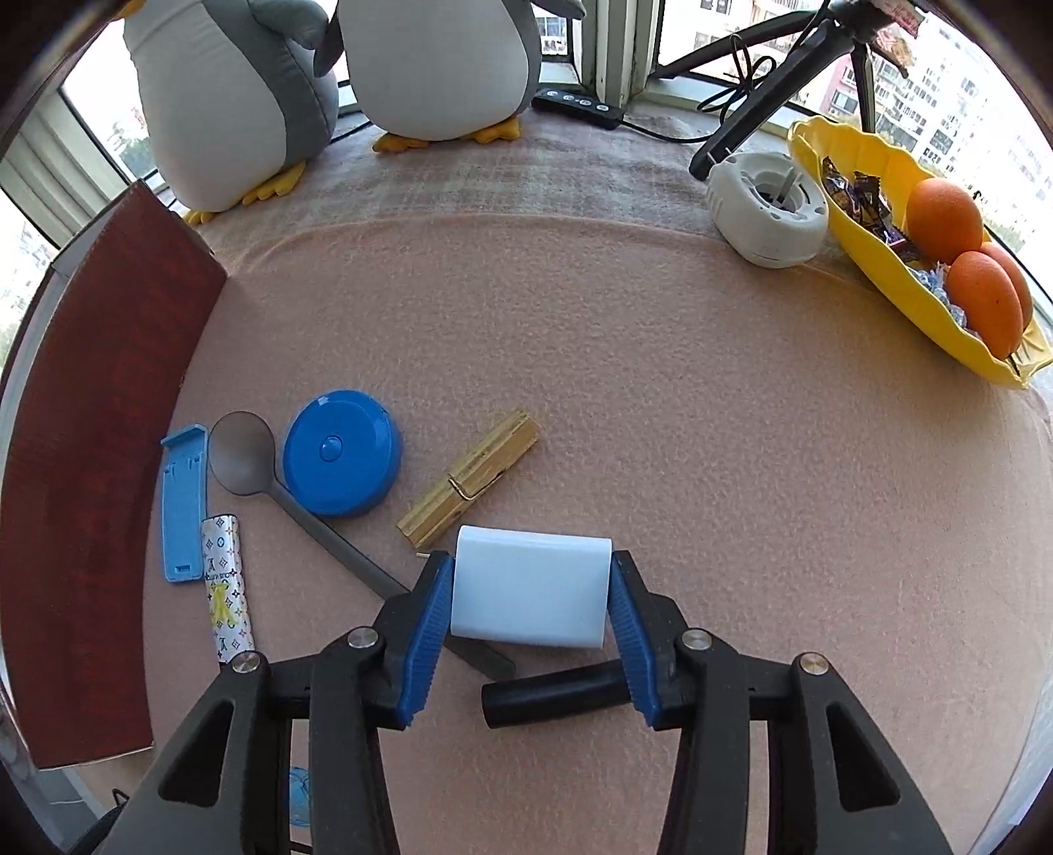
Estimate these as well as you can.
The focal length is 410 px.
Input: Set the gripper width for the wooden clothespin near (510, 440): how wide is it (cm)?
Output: Around 1.4cm
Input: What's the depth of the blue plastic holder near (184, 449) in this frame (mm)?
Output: Around 159mm
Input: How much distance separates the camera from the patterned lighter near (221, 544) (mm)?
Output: Around 137mm
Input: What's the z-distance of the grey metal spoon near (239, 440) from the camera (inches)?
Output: Around 5.9in
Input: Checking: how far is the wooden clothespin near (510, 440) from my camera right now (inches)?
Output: Around 5.5in
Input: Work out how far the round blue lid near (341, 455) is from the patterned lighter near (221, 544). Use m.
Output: Around 0.075m
